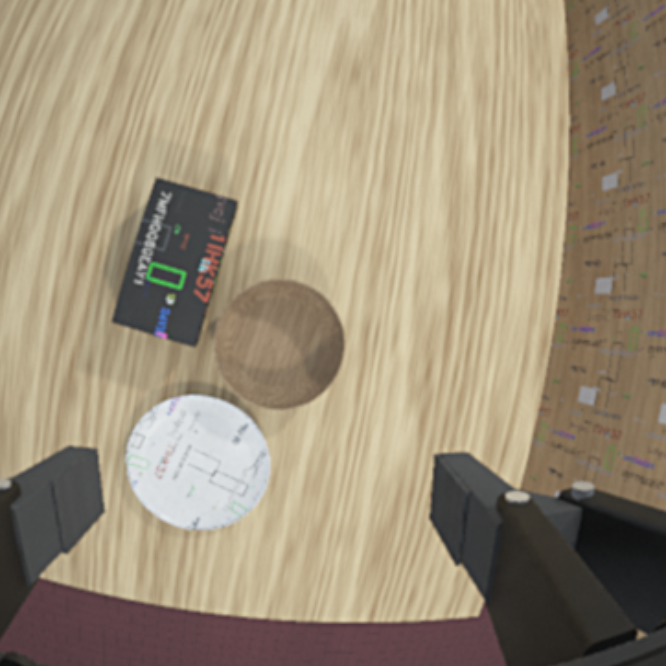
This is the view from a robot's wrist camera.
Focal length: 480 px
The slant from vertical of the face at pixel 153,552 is 90°.
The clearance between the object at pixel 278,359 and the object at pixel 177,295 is 1.3 cm.
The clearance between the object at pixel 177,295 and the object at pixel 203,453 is 4.9 cm.
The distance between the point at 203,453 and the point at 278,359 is 12.0 cm.
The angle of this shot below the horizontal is 77°.
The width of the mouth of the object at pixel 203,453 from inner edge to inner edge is 13.9 cm.
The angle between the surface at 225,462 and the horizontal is 0°.
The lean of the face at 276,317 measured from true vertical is 90°.
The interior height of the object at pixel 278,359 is 3.4 cm.
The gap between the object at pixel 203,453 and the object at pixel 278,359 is 1.8 cm.
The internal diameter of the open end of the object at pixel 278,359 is 11.7 cm.
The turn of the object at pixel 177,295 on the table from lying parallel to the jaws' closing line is 74°.
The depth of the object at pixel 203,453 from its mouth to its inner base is 1.0 cm.
